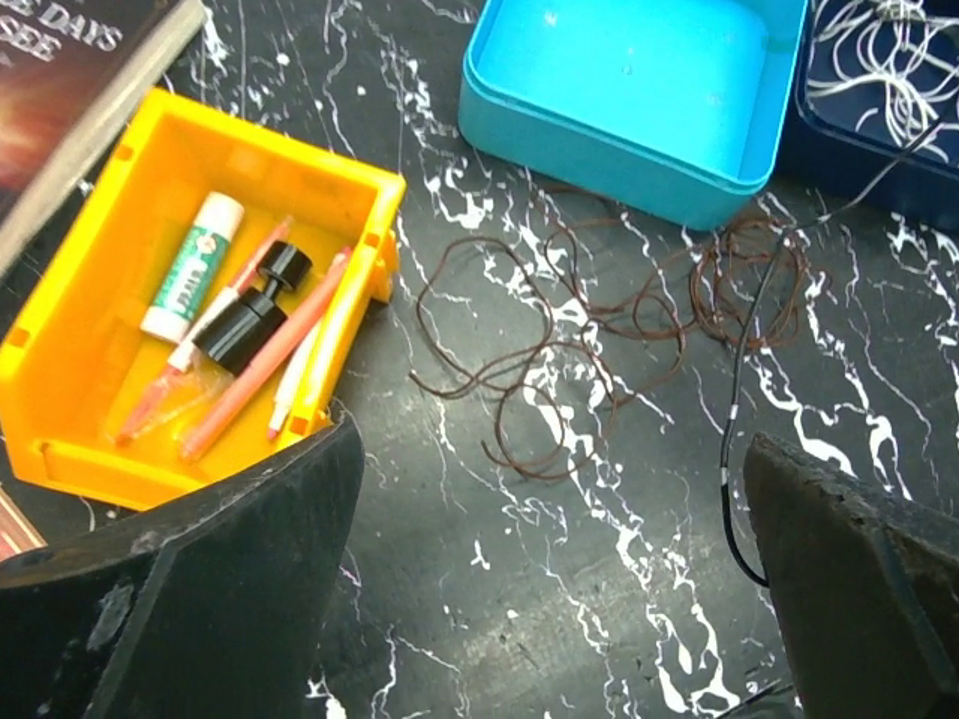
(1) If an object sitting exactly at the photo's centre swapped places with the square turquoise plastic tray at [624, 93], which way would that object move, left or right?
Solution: right
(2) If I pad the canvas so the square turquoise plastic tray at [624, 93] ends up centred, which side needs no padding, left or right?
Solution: left
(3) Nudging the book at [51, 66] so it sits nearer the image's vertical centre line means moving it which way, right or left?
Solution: right
